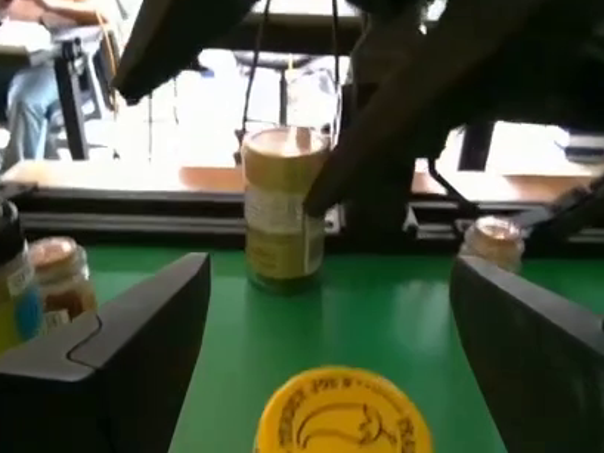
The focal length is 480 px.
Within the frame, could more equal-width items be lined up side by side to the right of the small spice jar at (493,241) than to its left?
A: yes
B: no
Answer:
B
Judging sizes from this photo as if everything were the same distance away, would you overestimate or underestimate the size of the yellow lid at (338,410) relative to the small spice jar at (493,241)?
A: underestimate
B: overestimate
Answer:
B
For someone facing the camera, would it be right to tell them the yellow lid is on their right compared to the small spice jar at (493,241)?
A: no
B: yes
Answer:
B
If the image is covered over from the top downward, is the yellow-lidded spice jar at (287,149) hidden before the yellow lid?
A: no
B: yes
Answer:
B
